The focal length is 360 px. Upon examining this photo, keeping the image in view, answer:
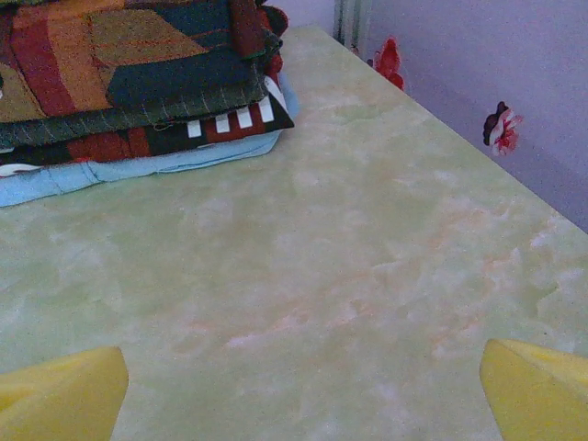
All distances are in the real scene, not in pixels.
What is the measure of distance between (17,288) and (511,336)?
252 mm

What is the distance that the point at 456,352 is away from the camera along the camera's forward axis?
0.163m

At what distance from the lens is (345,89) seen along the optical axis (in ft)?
1.095

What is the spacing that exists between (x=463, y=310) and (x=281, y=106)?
0.161 m

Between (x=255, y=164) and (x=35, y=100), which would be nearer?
(x=35, y=100)

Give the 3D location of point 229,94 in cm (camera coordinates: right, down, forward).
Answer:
(-3.9, -7.3, 20.6)

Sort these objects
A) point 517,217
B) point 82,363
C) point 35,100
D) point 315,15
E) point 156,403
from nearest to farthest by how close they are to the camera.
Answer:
point 82,363, point 156,403, point 35,100, point 517,217, point 315,15

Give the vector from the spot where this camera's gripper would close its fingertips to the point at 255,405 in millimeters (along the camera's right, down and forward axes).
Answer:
(-19, 41, 56)

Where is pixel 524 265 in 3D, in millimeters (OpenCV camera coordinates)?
(125, 25, 195)

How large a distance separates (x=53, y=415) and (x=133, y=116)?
0.173 metres

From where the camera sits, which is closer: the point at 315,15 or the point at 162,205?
the point at 162,205

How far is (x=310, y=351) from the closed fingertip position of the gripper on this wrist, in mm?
75

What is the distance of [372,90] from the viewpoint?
33.2cm

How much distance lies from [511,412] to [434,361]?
0.267ft

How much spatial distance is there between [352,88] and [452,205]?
163 mm

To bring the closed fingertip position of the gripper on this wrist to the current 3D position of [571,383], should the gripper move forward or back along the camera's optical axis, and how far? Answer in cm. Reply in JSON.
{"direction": "back", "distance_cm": 2.6}

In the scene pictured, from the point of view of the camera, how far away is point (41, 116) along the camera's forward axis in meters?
0.186

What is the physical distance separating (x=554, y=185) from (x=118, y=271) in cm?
31.4

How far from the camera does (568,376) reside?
69 millimetres

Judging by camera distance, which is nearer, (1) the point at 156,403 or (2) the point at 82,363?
(2) the point at 82,363

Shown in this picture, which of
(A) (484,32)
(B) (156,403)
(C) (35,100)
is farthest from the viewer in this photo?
(A) (484,32)

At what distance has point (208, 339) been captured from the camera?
0.168 m

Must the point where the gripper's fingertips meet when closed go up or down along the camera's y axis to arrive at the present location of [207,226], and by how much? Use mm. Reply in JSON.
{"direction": "up", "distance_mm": 33}

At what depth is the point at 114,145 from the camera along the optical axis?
0.222 meters

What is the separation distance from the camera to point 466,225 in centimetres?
21.6

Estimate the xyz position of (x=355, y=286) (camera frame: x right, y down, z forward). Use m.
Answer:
(0.031, 0.034, 0.188)

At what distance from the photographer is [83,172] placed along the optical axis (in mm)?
232
